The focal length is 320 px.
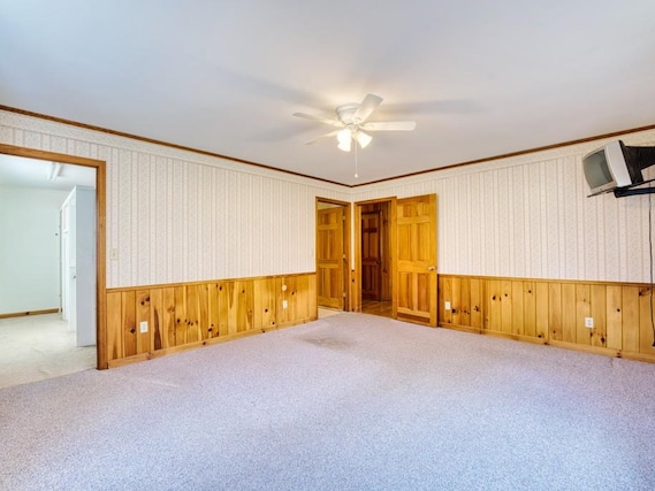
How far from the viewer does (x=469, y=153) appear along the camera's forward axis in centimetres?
411

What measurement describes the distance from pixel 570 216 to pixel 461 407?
2786 mm

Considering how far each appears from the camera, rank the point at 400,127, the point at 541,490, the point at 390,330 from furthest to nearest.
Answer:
the point at 390,330
the point at 400,127
the point at 541,490

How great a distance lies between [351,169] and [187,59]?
3.08 m

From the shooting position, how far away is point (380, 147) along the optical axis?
12.6 ft

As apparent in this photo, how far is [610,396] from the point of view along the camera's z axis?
2510mm

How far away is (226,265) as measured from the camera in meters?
4.22

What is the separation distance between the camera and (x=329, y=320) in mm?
5293

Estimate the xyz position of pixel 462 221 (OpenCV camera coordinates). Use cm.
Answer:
(195, -35, 465)

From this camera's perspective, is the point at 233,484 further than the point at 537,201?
No

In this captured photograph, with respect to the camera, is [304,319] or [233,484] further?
[304,319]

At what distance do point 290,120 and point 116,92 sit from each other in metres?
1.39

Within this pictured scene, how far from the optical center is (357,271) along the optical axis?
6025mm

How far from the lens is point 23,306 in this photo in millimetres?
5782

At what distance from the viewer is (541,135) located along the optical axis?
3.46 metres

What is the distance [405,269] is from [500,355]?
6.57ft

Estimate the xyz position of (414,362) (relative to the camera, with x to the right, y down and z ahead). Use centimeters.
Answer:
(88, 118, 325)

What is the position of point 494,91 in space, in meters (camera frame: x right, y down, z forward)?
(1.29, -1.20, 2.49)

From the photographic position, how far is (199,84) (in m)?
2.37

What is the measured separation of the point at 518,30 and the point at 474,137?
1.77 meters

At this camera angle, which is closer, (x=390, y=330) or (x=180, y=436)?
(x=180, y=436)

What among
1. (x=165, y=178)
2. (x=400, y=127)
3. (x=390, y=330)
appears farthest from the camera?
(x=390, y=330)

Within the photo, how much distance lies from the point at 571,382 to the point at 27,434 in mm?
4087
